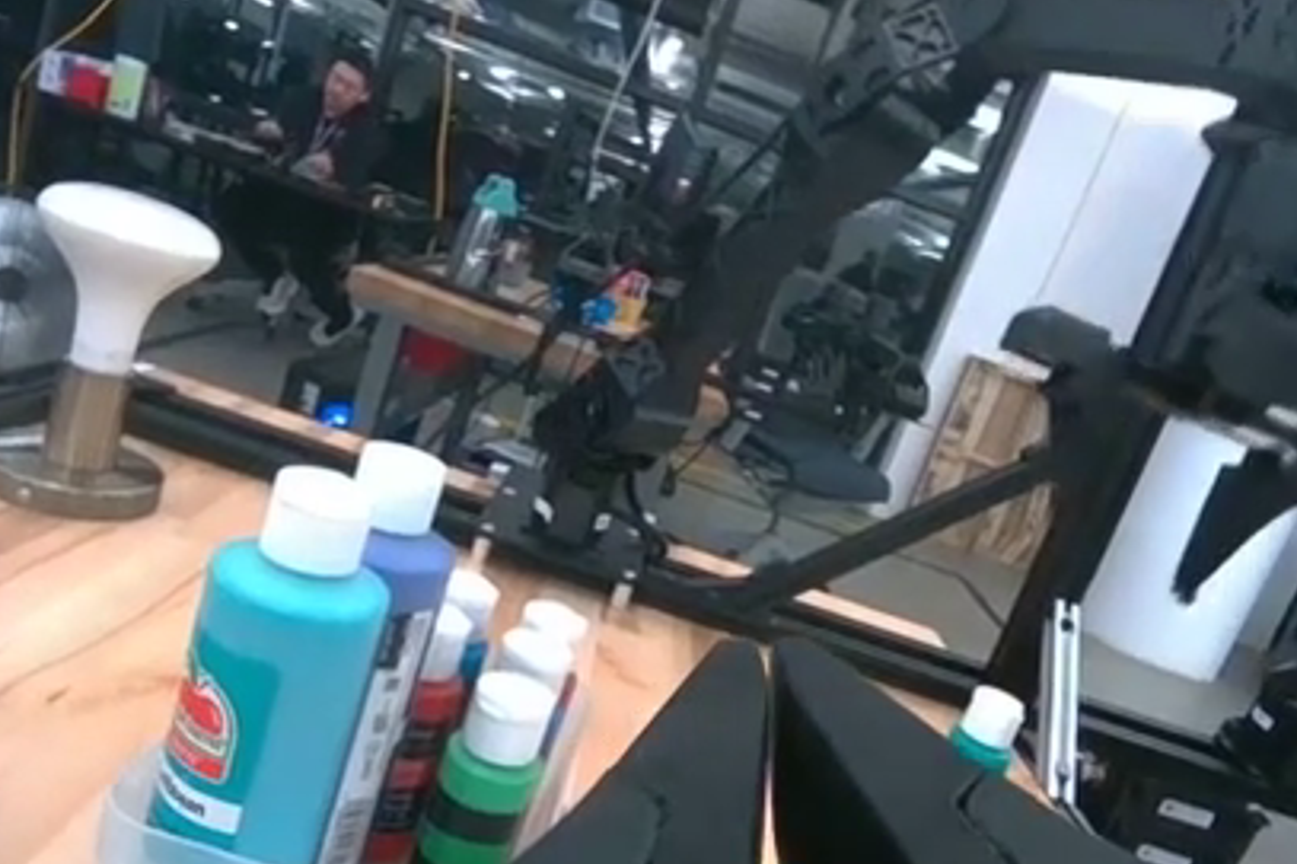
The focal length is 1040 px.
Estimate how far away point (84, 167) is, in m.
3.578
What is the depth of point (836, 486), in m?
3.140
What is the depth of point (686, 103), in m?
4.002
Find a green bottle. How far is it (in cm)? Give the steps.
Position in the image: (492, 773)
Edges: (441, 772), (528, 803)
Apparent size = √((528 − 441)² + (803 − 772)²) = 92 px
Actual size ≈ 3.2 cm
Depth = focal length × actual size ÷ apparent size = 1040 × 3.2 ÷ 92 = 36.2 cm
